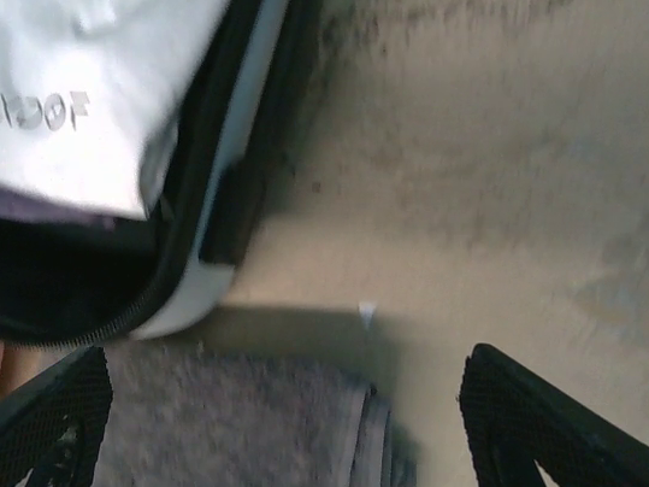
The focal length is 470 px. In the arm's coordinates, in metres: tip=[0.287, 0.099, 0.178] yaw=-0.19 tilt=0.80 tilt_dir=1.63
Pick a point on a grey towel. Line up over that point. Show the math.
Grey towel: at (241, 428)
Spot straight below the gripper: (366, 356)
Gap right in the picture ≈ -0.054 m
Gap up in the picture ≈ -0.032 m
Picture right, in the arm's axes = (cos(yaw), sin(yaw)) = (cos(-0.19), sin(-0.19)) = (0.982, -0.189)
Picture up, in the arm's axes = (-sin(yaw), cos(yaw)) = (0.189, 0.982)
Move = gap right × picture right + gap up × picture up = -0.054 × (0.982, -0.189) + (-0.032) × (0.189, 0.982) = (-0.059, -0.021) m
Target = tip + move = (0.287, 0.099) + (-0.059, -0.021) = (0.228, 0.078) m
Distance to move = √((-0.059)² + (-0.021)²) = 0.063 m
Lined up already (within 0.02 m)? 0.063 ≥ 0.02, so no
